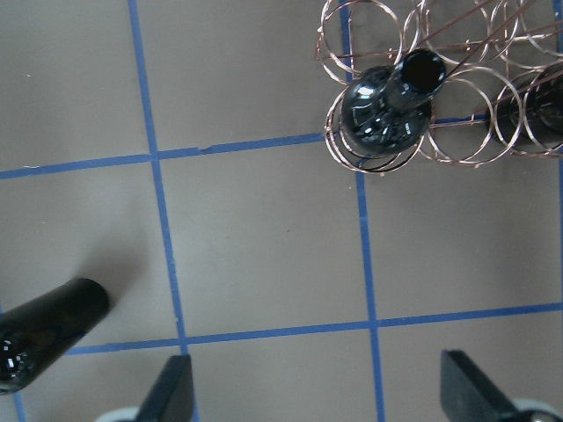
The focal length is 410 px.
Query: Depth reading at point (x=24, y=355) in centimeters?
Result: 36.7 cm
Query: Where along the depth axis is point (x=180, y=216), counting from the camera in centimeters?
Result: 50.1 cm
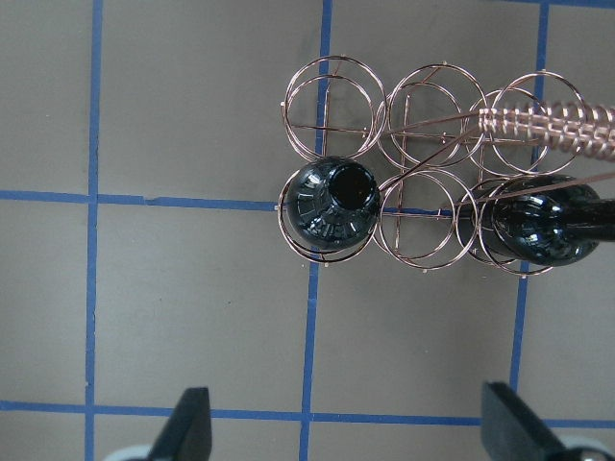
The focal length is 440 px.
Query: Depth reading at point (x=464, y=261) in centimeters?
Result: 50.0 cm
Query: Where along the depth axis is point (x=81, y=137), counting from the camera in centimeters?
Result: 47.6 cm
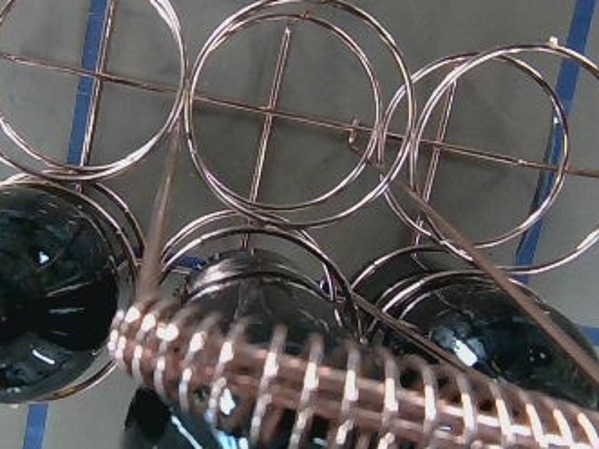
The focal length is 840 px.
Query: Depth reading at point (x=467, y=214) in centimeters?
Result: 44.4 cm
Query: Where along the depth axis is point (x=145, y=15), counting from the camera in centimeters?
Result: 41.0 cm
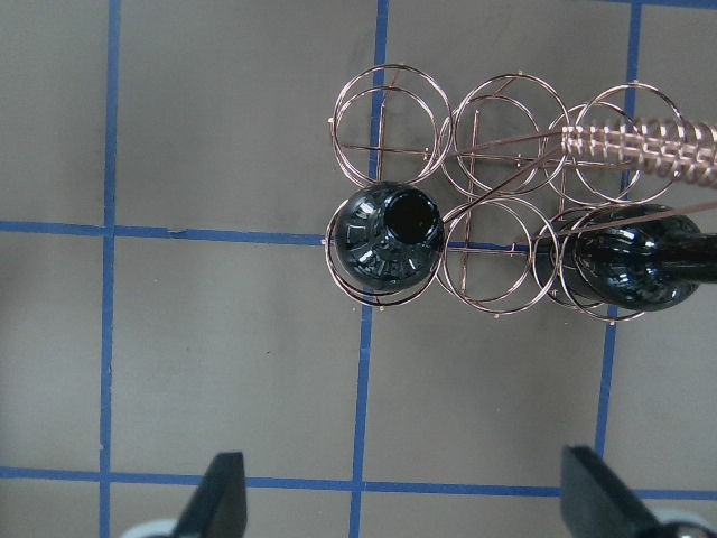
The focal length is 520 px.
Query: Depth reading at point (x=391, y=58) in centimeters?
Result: 47.6 cm
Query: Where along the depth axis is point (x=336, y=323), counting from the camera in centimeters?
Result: 49.5 cm
